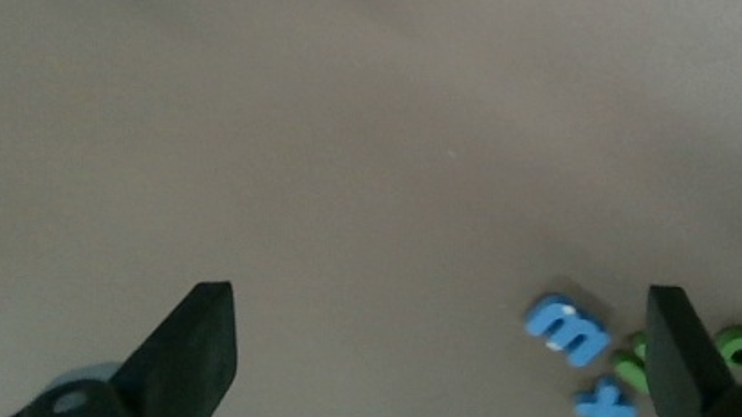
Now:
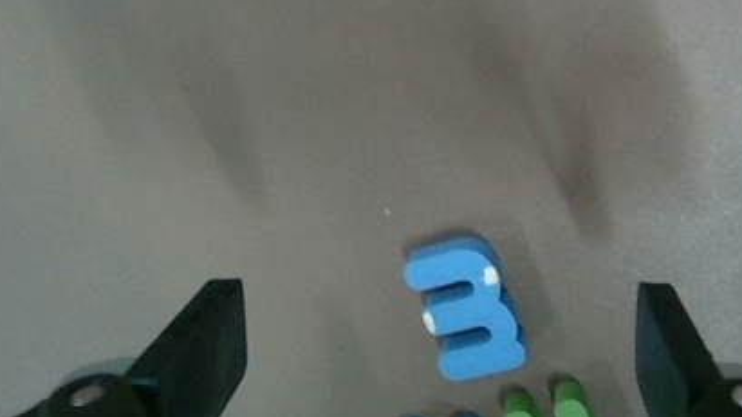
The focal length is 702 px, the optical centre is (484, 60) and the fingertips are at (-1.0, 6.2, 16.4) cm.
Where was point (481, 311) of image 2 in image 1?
[574, 327]
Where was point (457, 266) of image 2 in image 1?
[550, 314]
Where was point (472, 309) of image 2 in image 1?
[569, 328]
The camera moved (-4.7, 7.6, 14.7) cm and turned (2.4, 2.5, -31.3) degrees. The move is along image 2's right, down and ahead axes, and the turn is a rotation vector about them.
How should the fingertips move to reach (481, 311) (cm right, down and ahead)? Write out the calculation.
Match in image 1: (574, 327)
Lens distortion: small
Without the rotation = (574, 327) rotated by (-2.4, -2.5, 31.3) degrees = (384, 360)
Disparity in x = 384 - 481 = -97 px
Pixels from centre = 384 - 484 = -100 px
Depth = (focal length · move right - pixels from centre · move ahead) / disparity = (702 · (-4.7) - (-100) · 14.7) / (-97) = (-3299.4 - (-1470)) / (-97) = -1829.4 / (-97) = 18.9 cm
Right of the camera = (x - centre x) · depth / focal length = (481 - 484) · 18.9 / 702 = -0.1 cm
Down from the camera = (y - centre y) · depth / focal length = (311 - 60) · 18.9 / 702 = 6.8 cm
From the fingertips = (right, down, depth) - fingertips = (-0.1, 6.8, 18.9) - (-1.0, 6.2, 16.4) = (0.9, 0.6, 2.5) cm
If I closed now, would that point be between the fingertips? no
